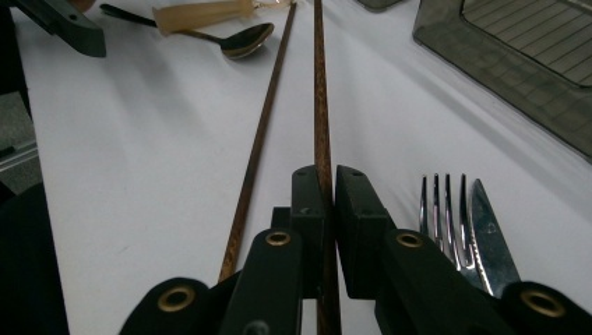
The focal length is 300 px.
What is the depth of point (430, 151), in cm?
17.1
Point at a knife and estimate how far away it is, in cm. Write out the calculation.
Pixel: (496, 267)
Endpoints: (472, 245), (502, 233)
Size in the image = √((502 - 472)² + (245 - 233)²) = 32 px
Real size ≈ 1.5 cm
Depth = focal length · real size / size in the image = 300 · 1.5 / 32 = 14.1 cm
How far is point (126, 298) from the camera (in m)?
0.14
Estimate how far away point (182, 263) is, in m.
0.15
